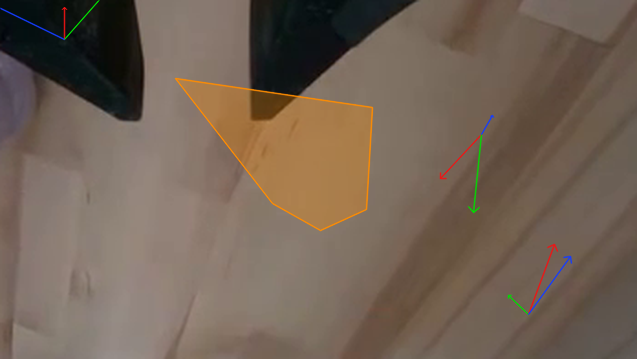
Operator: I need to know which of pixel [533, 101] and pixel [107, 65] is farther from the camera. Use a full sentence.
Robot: Looking at pixel [533, 101] and pixel [107, 65], the one further back is pixel [533, 101].
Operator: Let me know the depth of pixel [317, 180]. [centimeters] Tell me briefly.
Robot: The camera is separated from pixel [317, 180] by 34 centimeters.
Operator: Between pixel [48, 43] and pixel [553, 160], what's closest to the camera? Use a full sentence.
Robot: From the camera's viewpoint, the closer of pixel [48, 43] and pixel [553, 160] is pixel [48, 43].
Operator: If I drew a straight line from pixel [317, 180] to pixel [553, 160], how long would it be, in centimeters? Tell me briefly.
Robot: The distance separating pixel [317, 180] and pixel [553, 160] is roughly 12 centimeters.
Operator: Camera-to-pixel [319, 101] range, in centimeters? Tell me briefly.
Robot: The camera's distance to pixel [319, 101] comes out to 31 centimeters.
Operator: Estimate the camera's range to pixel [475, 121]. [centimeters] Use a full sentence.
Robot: In this image, the depth of pixel [475, 121] is roughly 30 centimeters.
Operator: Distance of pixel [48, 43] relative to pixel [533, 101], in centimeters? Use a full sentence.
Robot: Pixel [48, 43] lies at a distance from pixel [533, 101] of about 26 centimeters.
